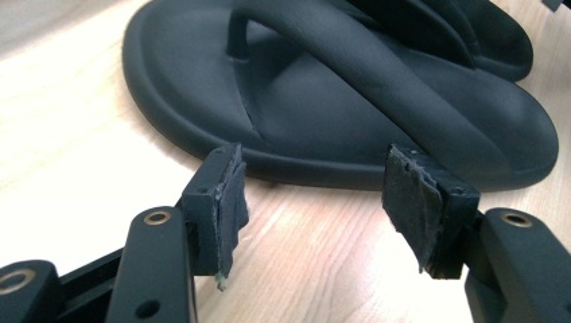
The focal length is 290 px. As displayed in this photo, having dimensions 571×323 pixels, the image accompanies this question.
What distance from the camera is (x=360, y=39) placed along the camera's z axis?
0.13 m

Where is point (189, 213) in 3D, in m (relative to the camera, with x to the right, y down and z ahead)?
(-0.024, 0.013, 0.072)

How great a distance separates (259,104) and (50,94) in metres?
0.10

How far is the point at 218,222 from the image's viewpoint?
7.5 centimetres

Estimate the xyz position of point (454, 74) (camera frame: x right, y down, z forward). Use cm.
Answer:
(12.1, -6.2, 20.8)

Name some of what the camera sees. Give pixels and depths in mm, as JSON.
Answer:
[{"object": "black sandals", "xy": [322, 121], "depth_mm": 161}]

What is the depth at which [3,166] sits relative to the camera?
12.4cm

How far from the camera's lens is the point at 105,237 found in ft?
0.41

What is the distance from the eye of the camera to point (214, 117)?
5.64 inches

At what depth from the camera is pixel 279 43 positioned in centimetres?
17.4

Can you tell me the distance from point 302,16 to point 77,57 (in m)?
0.12

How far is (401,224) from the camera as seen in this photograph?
9.4 cm

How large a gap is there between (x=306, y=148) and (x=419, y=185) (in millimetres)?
75

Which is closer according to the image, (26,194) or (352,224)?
(26,194)

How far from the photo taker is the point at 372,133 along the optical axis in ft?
0.54

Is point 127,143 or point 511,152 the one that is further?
point 511,152

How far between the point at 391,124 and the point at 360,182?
42mm

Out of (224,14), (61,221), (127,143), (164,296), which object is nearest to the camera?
(164,296)
